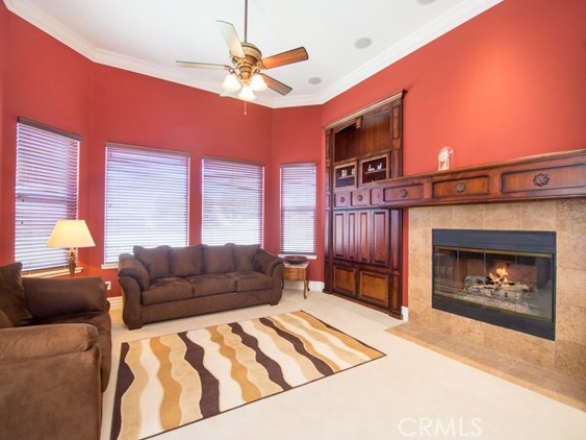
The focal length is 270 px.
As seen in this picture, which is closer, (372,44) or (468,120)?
(468,120)

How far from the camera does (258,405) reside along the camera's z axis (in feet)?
6.56

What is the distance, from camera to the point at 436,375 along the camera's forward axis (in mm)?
2418

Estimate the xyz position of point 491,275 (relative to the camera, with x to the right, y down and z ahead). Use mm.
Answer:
(2150, 603, 3017)

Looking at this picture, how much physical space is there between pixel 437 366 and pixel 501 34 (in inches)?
133

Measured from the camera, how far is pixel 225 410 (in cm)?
194

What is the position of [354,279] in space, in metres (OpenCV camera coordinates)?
(1.01, 0.99, 4.57)

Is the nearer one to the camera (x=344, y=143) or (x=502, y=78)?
(x=502, y=78)

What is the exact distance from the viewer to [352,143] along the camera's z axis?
195 inches

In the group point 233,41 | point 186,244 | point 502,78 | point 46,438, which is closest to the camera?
point 46,438

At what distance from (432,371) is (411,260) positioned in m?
1.48

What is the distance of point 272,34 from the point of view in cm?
363

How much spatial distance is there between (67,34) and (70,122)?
3.64 feet

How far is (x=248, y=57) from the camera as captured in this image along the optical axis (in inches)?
98.0

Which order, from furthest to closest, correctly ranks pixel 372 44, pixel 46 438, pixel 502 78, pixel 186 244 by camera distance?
1. pixel 186 244
2. pixel 372 44
3. pixel 502 78
4. pixel 46 438

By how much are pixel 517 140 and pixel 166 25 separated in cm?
423

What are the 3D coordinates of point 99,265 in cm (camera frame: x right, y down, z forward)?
(-287, 67, 402)

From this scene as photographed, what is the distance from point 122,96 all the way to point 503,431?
5.68 m

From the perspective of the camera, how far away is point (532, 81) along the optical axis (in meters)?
2.65

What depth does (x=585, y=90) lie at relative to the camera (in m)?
2.34

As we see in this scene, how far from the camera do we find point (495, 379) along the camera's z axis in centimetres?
238

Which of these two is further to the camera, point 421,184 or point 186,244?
point 186,244

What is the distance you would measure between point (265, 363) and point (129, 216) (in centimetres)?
321
